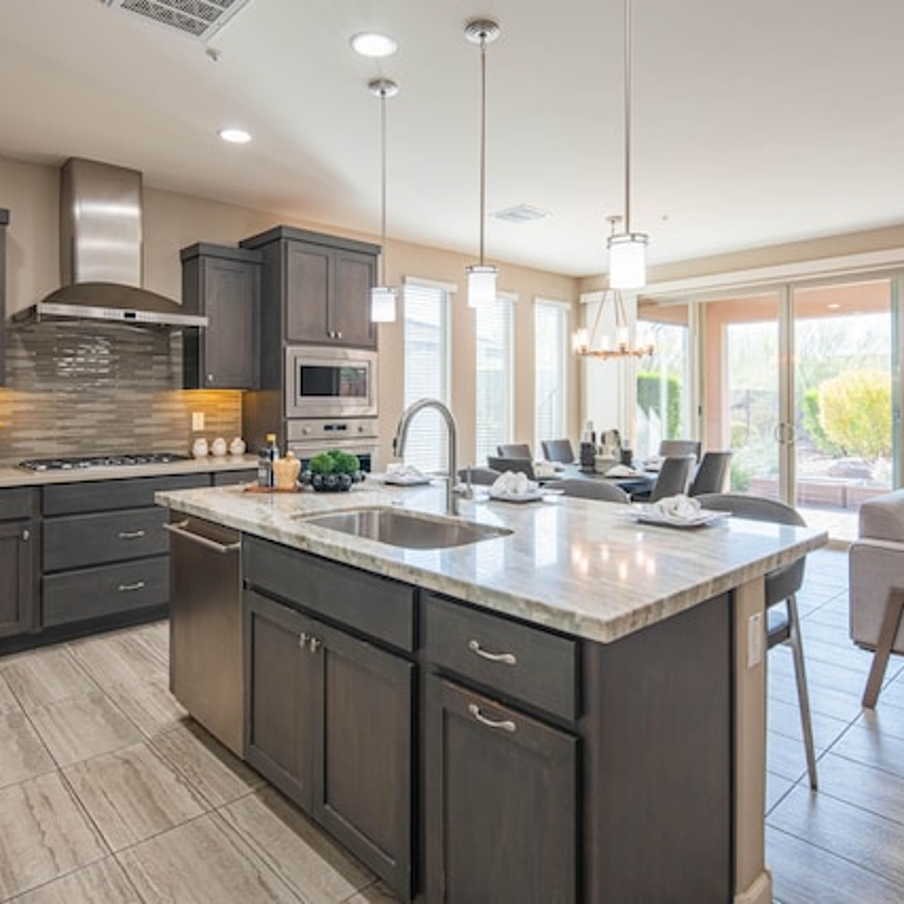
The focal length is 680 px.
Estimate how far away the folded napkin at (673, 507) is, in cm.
208.2
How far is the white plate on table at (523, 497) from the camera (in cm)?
258.7
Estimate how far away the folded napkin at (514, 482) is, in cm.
262.5
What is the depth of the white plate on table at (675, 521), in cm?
206.4
